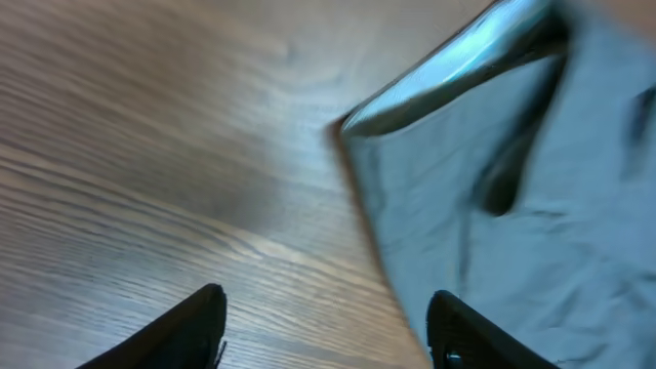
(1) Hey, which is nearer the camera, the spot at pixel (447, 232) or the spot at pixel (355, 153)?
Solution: the spot at pixel (355, 153)
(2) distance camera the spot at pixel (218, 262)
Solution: 225 mm
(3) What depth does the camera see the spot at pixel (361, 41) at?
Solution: 221 mm
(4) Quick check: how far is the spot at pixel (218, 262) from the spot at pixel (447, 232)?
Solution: 173 mm
